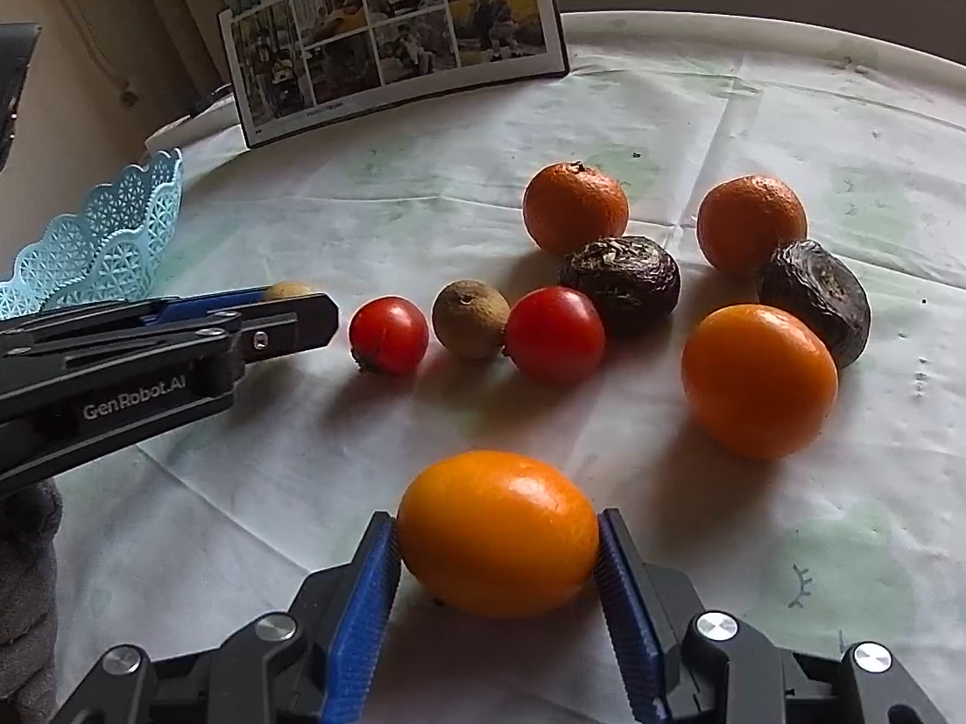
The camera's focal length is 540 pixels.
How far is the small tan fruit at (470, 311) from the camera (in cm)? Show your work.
Real span ~ 2.5 cm
Endpoints: (461, 358), (476, 281)
Apparent span = sqrt((476 - 461)**2 + (358 - 281)**2) = 78 px
Distance = focal length * real span / apparent span = 540 * 2.5 / 78 = 17.3 cm
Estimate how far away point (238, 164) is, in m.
0.405
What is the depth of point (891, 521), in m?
0.106
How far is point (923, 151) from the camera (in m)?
0.205
